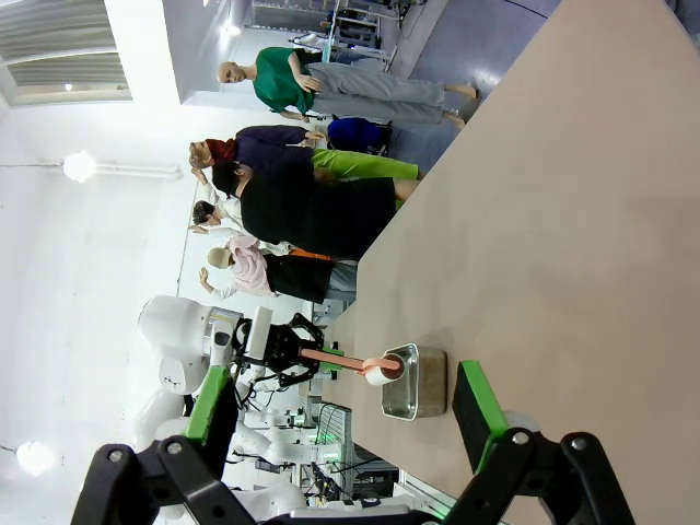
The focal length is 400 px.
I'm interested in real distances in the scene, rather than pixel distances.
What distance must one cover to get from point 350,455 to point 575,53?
198.0 cm

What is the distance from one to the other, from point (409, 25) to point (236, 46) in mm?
2445

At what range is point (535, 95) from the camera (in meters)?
0.444

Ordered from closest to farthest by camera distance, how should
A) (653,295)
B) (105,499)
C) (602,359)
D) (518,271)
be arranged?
(105,499) → (653,295) → (602,359) → (518,271)

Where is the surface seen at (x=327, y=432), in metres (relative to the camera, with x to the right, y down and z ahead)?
(-0.157, 1.093, 2.516)

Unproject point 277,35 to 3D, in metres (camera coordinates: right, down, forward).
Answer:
(-1.003, -3.188, 4.704)

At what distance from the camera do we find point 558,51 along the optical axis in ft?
1.283

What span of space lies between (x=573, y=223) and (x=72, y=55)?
5.732 metres

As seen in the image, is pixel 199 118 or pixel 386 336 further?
pixel 199 118

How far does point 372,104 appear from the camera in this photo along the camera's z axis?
237.4 cm

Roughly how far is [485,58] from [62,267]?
16.801 ft

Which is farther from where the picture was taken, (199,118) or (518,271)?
(199,118)

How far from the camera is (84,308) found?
13.544 feet

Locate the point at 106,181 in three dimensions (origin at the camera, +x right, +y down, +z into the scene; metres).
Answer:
(-3.359, -1.219, 4.658)

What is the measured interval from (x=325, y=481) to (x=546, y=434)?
6.672 feet

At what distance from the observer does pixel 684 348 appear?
219mm

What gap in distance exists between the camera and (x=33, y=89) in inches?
150.95

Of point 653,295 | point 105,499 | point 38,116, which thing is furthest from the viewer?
point 38,116

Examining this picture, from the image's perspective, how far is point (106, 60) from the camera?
387.3cm

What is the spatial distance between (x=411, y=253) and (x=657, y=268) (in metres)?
0.601

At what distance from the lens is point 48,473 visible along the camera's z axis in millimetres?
3371

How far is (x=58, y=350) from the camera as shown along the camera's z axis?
12.696 ft

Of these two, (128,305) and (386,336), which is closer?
(386,336)
